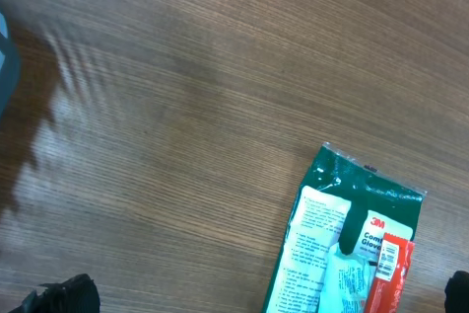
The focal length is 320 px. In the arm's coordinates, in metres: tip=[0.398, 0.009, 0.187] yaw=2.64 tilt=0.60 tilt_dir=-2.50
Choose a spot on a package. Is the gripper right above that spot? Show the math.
Package: pixel (350, 273)
Going straight down, the gripper lands at: (217, 232)
Offset right in the image ~ 0.119 m
Offset up in the image ~ -0.036 m
Image right, in the arm's axes = (cos(yaw), sin(yaw)) = (cos(2.64), sin(2.64)) = (-0.877, 0.481)
Image up, in the arm's axes = (-sin(yaw), cos(yaw)) = (-0.481, -0.877)
Move = offset right * image right + offset up * image up = 0.119 * (-0.877, 0.481) + (-0.036) * (-0.481, -0.877) = (-0.087, 0.089) m
Goal = tip + move = (0.398, 0.009) + (-0.087, 0.089) = (0.311, 0.098) m
Length of the move = sqrt((-0.087)**2 + 0.089**2) = 0.124 m
Lined up (within 0.02 m)? 0.124 >= 0.02, so no
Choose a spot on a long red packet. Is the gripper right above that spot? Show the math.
Long red packet: pixel (398, 247)
Going straight down, the gripper lands at: (217, 232)
Offset right in the image ~ 0.179 m
Offset up in the image ~ -0.016 m
Image right, in the arm's axes = (cos(yaw), sin(yaw)) = (cos(2.64), sin(2.64)) = (-0.877, 0.481)
Image up, in the arm's axes = (-sin(yaw), cos(yaw)) = (-0.481, -0.877)
Move = offset right * image right + offset up * image up = 0.179 * (-0.877, 0.481) + (-0.016) * (-0.481, -0.877) = (-0.149, 0.100) m
Goal = tip + move = (0.398, 0.009) + (-0.149, 0.100) = (0.249, 0.109) m
Length of the move = sqrt((-0.149)**2 + 0.100**2) = 0.179 m
Lined up (within 0.02 m)? 0.179 >= 0.02, so no
